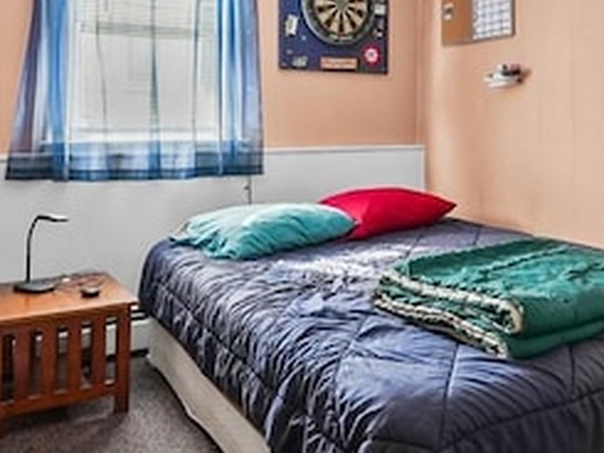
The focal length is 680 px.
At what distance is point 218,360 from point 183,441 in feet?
1.62

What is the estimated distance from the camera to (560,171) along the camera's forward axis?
346 cm

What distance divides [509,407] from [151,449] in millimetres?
1531

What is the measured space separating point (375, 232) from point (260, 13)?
4.82 feet

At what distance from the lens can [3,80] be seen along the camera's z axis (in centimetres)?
333

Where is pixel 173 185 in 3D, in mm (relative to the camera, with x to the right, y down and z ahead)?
(-666, -241, 3712)

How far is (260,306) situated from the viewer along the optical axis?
7.77 ft

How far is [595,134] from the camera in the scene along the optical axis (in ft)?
10.6

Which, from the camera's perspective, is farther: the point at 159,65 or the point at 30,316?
the point at 159,65

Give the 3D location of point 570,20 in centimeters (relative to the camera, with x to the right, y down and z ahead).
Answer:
(141, -107, 327)

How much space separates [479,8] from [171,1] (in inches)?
71.2

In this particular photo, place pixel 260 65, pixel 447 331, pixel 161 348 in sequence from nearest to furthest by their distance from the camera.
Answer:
1. pixel 447 331
2. pixel 161 348
3. pixel 260 65

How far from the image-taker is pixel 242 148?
150 inches

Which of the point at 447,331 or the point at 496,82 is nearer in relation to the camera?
the point at 447,331

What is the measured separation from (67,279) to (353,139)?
187 centimetres

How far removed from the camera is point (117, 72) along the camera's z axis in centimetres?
350

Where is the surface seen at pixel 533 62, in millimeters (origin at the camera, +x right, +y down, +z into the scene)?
(1286, -907, 3526)

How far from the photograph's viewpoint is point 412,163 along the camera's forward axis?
4478 millimetres

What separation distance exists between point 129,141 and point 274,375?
192 cm

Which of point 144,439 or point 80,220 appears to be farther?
point 80,220

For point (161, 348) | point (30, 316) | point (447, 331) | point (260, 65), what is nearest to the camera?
point (447, 331)

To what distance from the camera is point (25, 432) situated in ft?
9.43

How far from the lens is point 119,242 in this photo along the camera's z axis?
11.9ft
